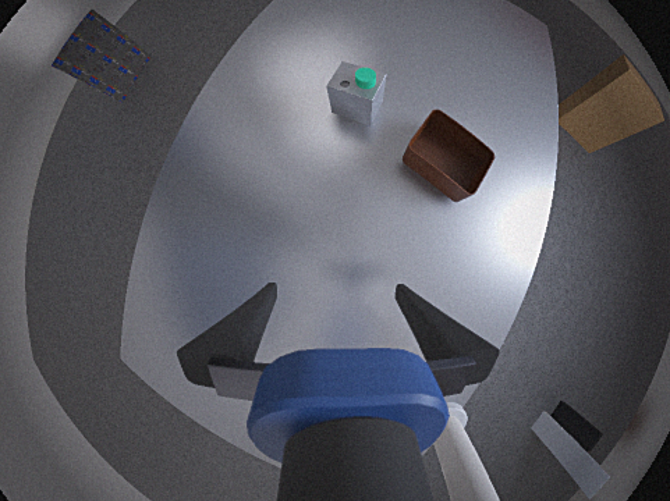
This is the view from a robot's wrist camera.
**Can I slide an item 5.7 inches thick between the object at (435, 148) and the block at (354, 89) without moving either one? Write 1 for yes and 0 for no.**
0

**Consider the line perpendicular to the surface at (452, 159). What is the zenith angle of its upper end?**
0°.

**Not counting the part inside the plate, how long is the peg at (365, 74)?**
0.7 inches.

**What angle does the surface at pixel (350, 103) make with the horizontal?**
90°.

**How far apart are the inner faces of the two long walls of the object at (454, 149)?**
3.3 inches.

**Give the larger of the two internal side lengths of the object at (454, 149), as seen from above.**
4.3 inches.

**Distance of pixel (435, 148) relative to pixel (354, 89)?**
6.1 inches.

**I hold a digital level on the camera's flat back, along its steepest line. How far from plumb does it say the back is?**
85°.

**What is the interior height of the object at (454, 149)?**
2.0 inches.

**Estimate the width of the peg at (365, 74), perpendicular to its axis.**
1.1 inches.

